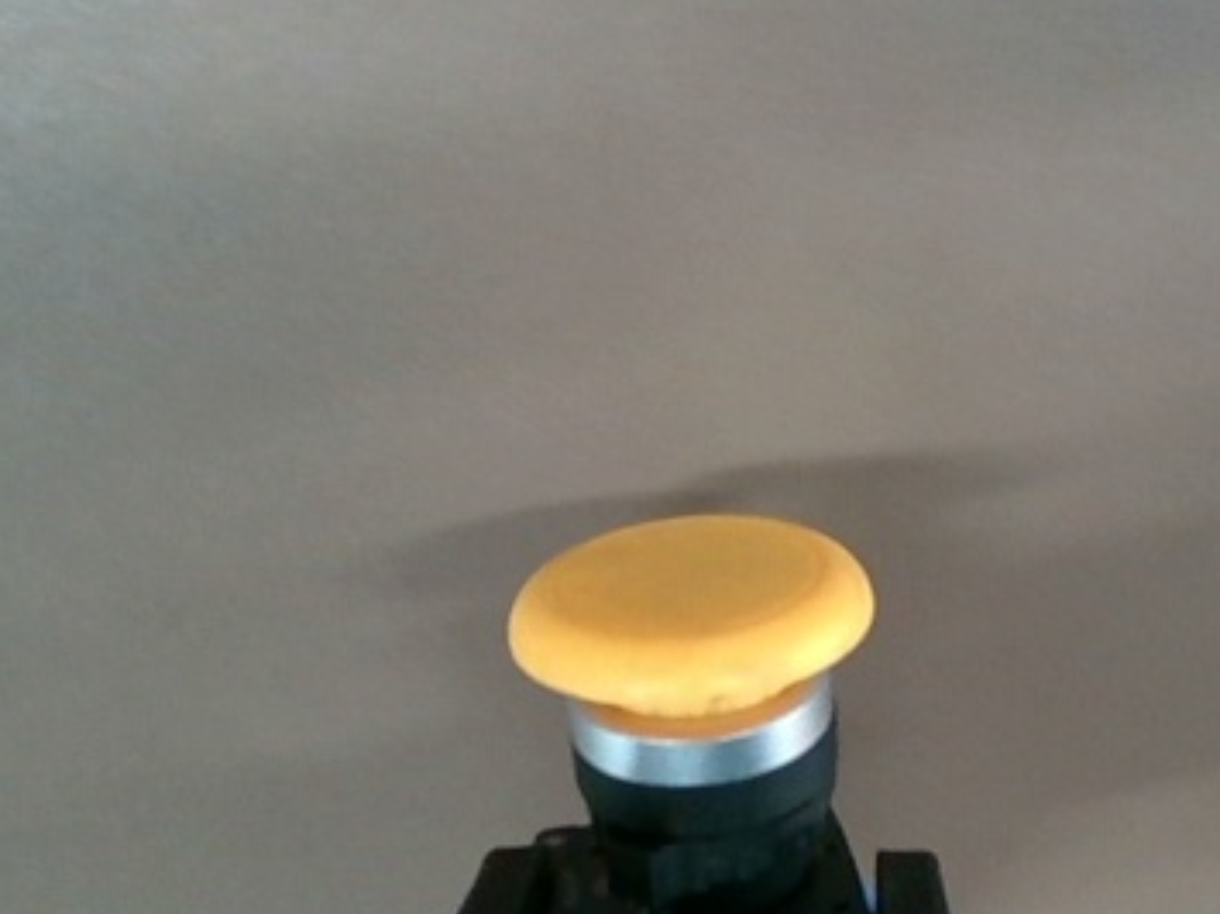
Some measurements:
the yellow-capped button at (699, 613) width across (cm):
3.9
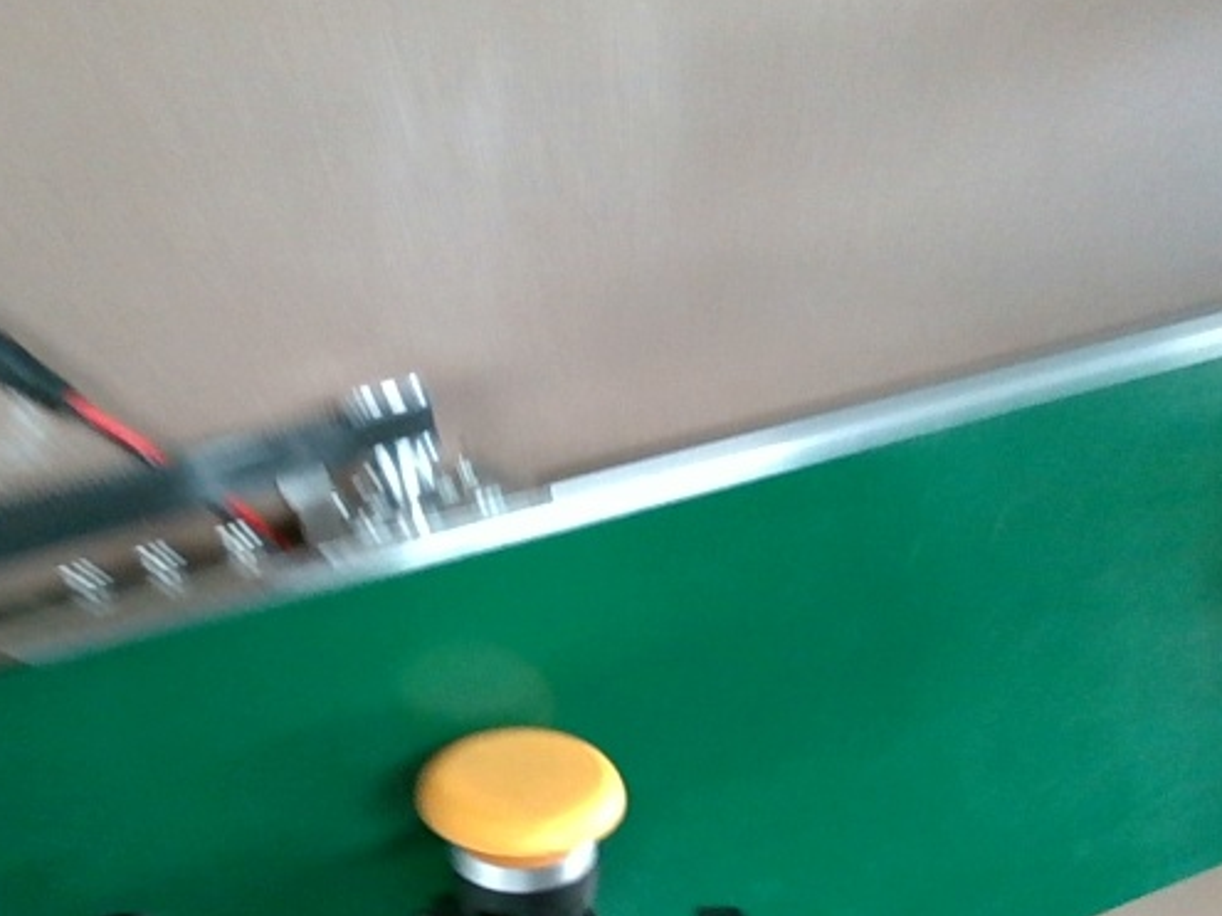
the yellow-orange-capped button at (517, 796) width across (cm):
2.8
